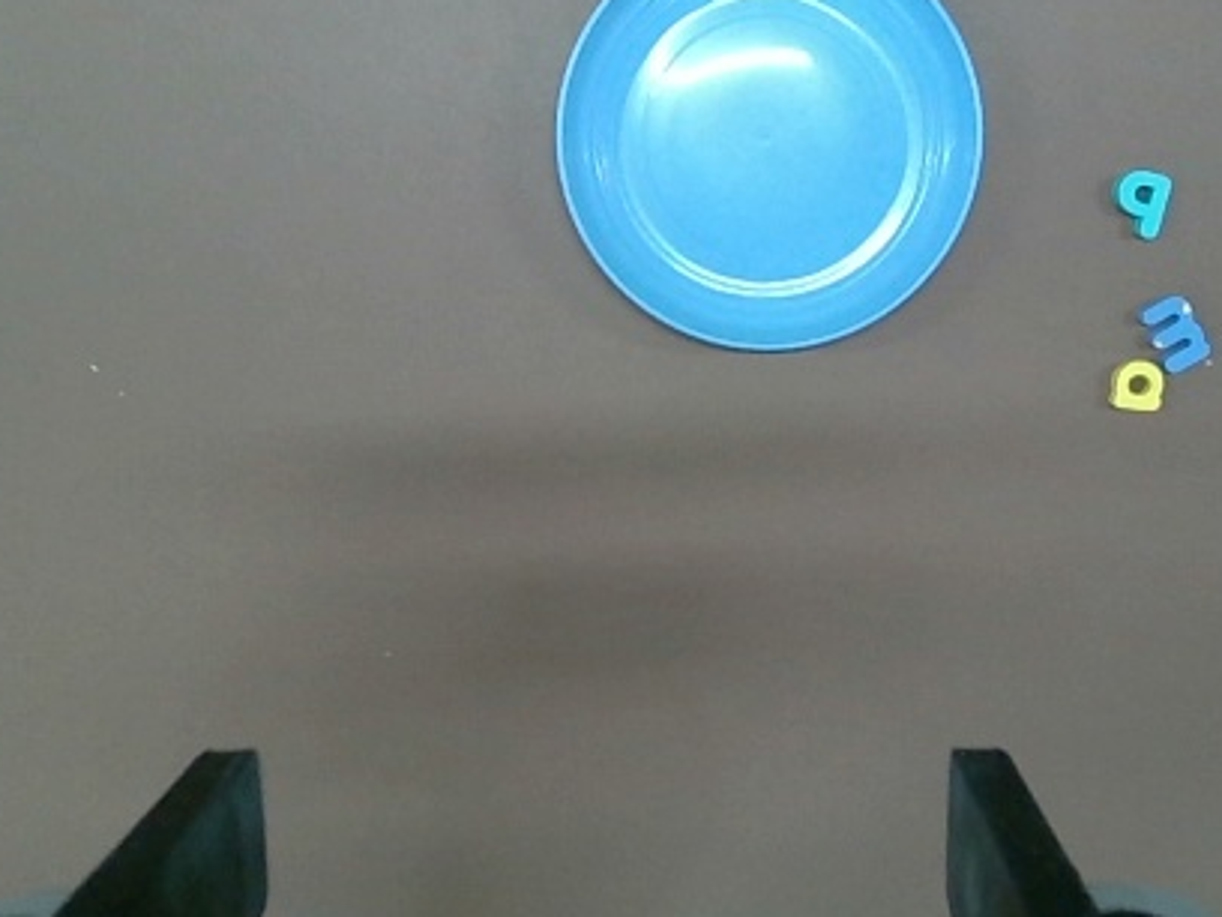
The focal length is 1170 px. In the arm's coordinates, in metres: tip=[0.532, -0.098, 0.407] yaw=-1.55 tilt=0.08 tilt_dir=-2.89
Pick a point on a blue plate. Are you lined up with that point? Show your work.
Blue plate: pixel (771, 136)
Where the gripper would land: (646, 324)
Error right in the picture ~ 0.061 m
Error up in the picture ~ 0.090 m
Picture right, in the arm's axes = (cos(yaw), sin(yaw)) = (cos(-1.55), sin(-1.55)) = (0.021, -1.000)
Picture up, in the arm's axes = (-sin(yaw), cos(yaw)) = (1.000, 0.021)
Move = error right * picture right + error up * picture up = 0.061 * (0.021, -1.000) + 0.090 * (1.000, 0.021) = (0.091, -0.059) m
Goal = tip + move = (0.532, -0.098) + (0.091, -0.059) = (0.623, -0.157) m
Distance to move = sqrt(0.091**2 + (-0.059)**2) = 0.108 m
Lined up (within 0.02 m)? 0.108 >= 0.02, so no
